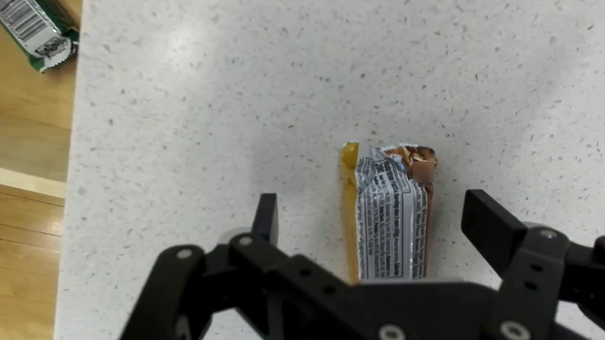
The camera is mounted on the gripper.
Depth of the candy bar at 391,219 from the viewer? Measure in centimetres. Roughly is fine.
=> Its depth is about 17 centimetres.
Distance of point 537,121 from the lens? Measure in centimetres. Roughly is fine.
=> About 18 centimetres from the camera.
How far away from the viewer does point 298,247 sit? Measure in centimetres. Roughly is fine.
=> Somewhere near 20 centimetres.
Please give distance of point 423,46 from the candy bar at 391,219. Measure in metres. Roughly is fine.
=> 0.08 metres or so.
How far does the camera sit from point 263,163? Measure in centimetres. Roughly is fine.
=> Estimated at 18 centimetres.
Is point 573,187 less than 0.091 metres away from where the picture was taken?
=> No.
